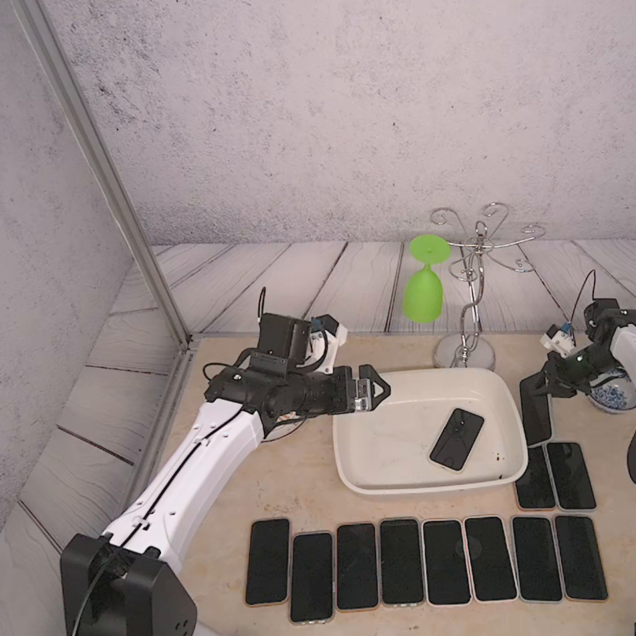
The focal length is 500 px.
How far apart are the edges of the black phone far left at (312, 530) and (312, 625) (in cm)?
15.2
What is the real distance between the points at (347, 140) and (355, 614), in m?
0.828
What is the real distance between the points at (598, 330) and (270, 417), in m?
0.552
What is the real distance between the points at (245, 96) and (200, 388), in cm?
61.6
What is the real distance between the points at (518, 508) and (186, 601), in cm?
64.1
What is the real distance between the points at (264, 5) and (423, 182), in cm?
38.5
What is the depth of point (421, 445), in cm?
103.0
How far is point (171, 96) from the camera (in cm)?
86.0
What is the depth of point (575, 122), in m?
0.896
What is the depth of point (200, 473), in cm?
48.8
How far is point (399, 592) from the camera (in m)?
0.841
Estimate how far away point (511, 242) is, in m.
0.942
